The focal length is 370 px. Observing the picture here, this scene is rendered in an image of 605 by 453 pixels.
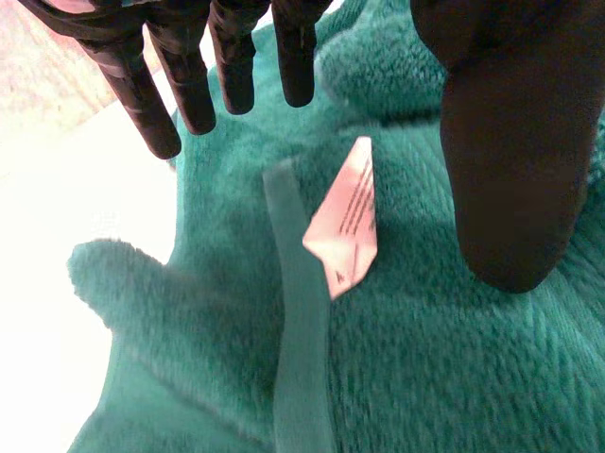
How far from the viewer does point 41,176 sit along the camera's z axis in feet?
1.54

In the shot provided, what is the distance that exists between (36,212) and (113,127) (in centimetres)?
16.2

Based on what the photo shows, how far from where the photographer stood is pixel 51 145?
22.11 inches

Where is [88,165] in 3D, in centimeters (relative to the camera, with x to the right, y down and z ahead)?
(-24.6, -7.3, 42.1)

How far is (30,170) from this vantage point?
0.51 meters

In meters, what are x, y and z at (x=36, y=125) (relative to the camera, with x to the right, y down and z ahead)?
(-0.398, -0.156, 0.548)

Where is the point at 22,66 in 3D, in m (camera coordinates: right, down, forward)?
(-0.396, -0.231, 0.519)

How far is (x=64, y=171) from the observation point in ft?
1.46

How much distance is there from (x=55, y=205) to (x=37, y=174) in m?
0.15

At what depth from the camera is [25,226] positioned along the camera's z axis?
36.9cm

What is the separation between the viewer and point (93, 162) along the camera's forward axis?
41.8 centimetres

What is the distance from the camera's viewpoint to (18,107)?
52.8 centimetres

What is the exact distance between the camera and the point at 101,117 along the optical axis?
0.56 m

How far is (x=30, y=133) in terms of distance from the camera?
54.6 centimetres
